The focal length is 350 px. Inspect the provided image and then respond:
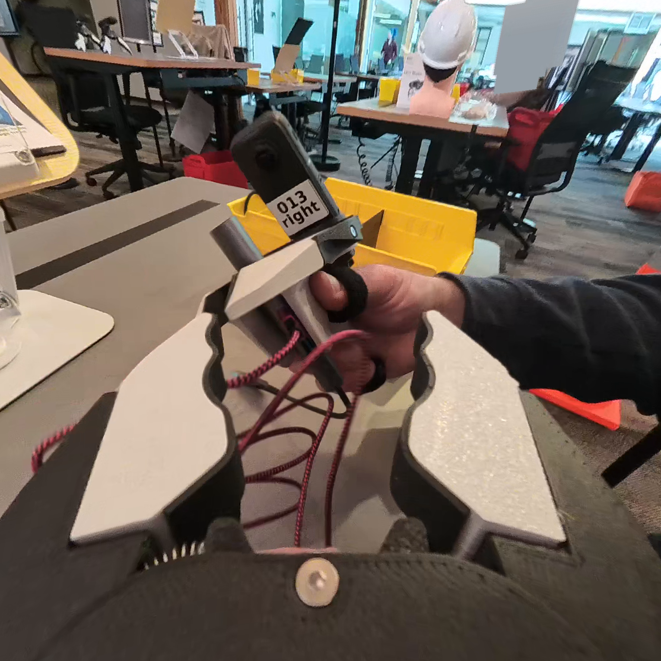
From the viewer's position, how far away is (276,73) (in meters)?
3.336

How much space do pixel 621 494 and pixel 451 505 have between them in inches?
55.40

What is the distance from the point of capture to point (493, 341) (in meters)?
0.274

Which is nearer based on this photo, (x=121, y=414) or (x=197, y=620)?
(x=197, y=620)

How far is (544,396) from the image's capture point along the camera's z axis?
1.347 m

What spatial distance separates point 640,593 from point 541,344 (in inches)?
10.12

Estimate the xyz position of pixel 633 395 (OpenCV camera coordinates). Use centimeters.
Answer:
(25.6, 5.5, 30.4)

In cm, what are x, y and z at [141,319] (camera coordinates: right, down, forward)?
(-23.0, -1.4, 41.3)

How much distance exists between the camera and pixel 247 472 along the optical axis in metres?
0.273

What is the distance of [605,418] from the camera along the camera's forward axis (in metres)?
1.251

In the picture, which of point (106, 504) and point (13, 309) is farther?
point (13, 309)

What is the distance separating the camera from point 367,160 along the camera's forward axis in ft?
14.063

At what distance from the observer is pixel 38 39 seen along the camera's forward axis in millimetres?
2113

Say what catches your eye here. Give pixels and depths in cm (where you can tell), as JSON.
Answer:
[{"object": "dark grey hub", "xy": [234, 242], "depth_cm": 16.8}, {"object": "magenta braided usb cable", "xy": [287, 468]}, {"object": "yellow bin", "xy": [411, 222], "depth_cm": 55.9}, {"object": "grey table", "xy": [84, 267], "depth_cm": 49.3}]

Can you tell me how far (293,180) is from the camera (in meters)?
0.252

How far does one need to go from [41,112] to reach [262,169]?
0.884ft

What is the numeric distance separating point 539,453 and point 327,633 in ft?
0.177

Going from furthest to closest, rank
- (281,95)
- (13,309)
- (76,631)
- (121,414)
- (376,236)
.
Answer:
(281,95) > (376,236) > (13,309) > (121,414) > (76,631)
